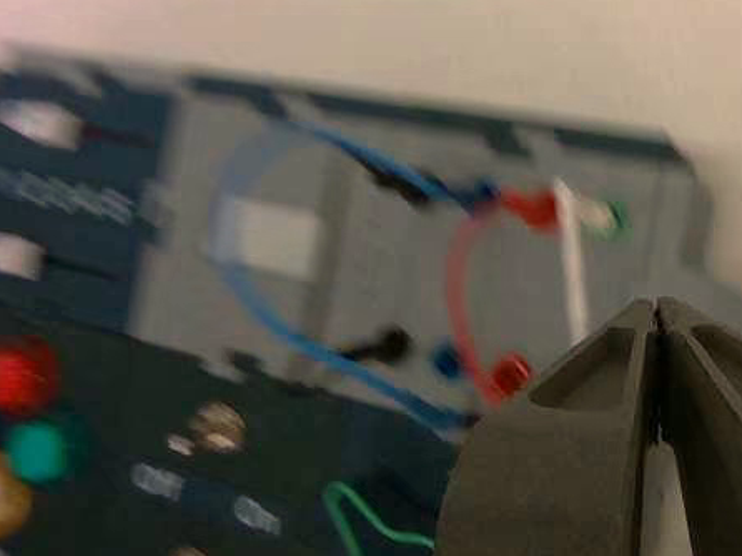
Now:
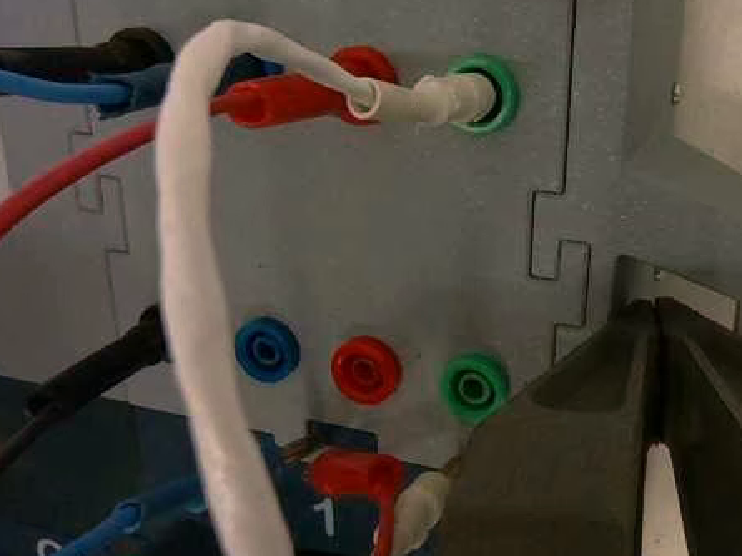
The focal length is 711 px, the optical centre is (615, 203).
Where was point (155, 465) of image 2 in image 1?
[350, 443]
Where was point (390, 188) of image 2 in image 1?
[547, 266]
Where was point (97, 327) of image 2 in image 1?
[343, 342]
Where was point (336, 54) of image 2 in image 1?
[534, 191]
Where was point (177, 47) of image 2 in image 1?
[444, 182]
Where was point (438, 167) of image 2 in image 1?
[576, 255]
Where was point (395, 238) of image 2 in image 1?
[544, 294]
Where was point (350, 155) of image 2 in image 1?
[528, 246]
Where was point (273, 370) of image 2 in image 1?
[453, 375]
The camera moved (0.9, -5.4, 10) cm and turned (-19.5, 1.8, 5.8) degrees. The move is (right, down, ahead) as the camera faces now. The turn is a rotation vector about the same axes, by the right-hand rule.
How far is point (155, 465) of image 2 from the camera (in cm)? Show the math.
Match in image 1: (350, 443)
Lens distortion: small
Corrected for the turn = (350, 443) rotated by (19.5, -1.8, -5.8) degrees = (353, 219)
Parallax in y = 219 - 465 = -246 px
Pixels from centre = 219 - 203 = 16 px
Depth = (focal length × move down - pixels from centre × move ahead) / parallax = (711 × (-5.4) - 16 × 10) / (-246) = (-3839.4 - 160) / (-246) = -3999.4 / (-246) = 16.3 cm
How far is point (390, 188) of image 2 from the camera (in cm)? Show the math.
Match in image 1: (547, 266)
Lens distortion: small
Corrected for the turn = (547, 266) rotated by (19.5, -1.8, -5.8) degrees = (516, 28)
Parallax in y = 28 - 188 = -160 px
Pixels from centre = 28 - 203 = -175 px
Depth = (focal length × move down - pixels from centre × move ahead) / parallax = (711 × (-5.4) - (-175) × 10) / (-160) = (-3839.4 - (-1750)) / (-160) = -2089.4 / (-160) = 13.1 cm
